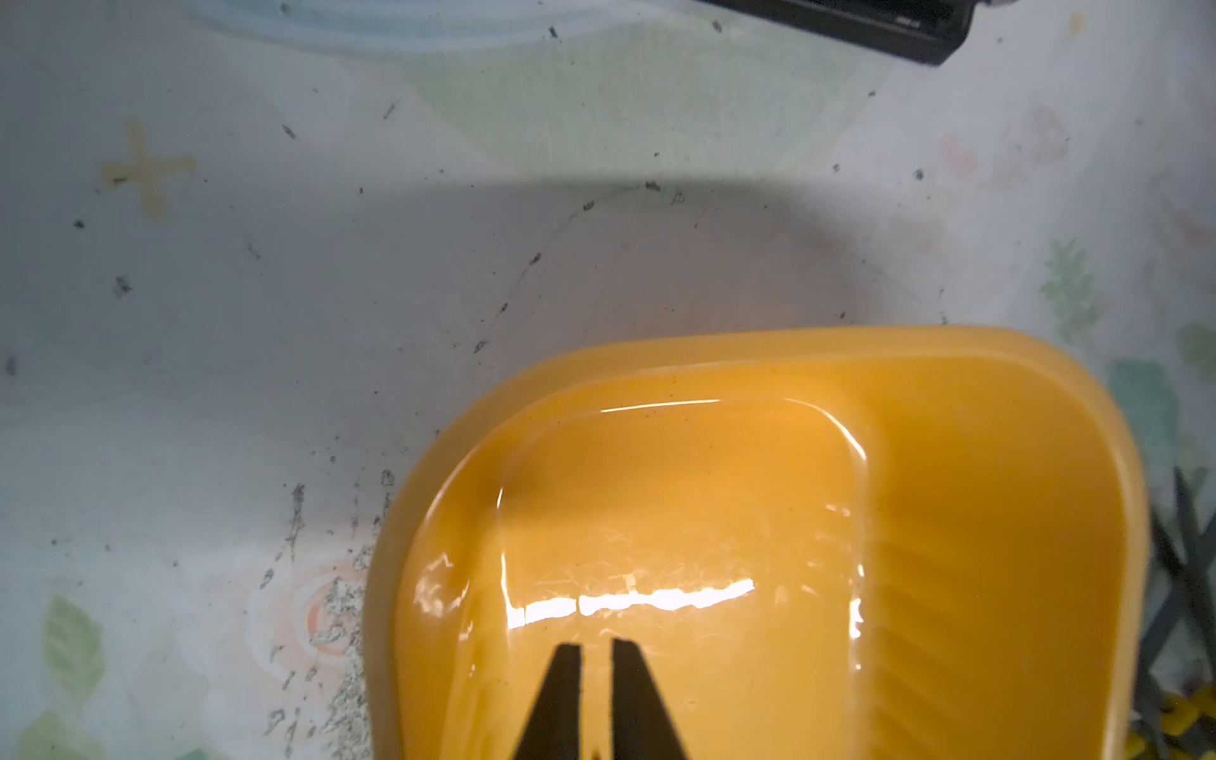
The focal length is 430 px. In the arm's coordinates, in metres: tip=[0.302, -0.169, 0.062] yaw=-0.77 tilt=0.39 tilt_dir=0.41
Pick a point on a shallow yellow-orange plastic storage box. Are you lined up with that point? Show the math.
Shallow yellow-orange plastic storage box: at (850, 515)
Where the gripper would land: (573, 550)
Offset right in the image ≈ 0.100 m
Offset up in the image ≈ 0.006 m
Image right, in the arm's axes = (cos(yaw), sin(yaw)) = (cos(-0.77), sin(-0.77)) = (0.718, -0.696)
Image up, in the arm's axes = (-sin(yaw), cos(yaw)) = (0.696, 0.718)
Move = offset right · image right + offset up · image up = 0.100 · (0.718, -0.696) + 0.006 · (0.696, 0.718) = (0.076, -0.065) m
Goal = tip + move = (0.302, -0.169) + (0.076, -0.065) = (0.378, -0.234) m
Distance to move = √(0.076² + (-0.065)²) = 0.100 m
Lined up (within 0.02 m)? 0.100 ≥ 0.02, so no
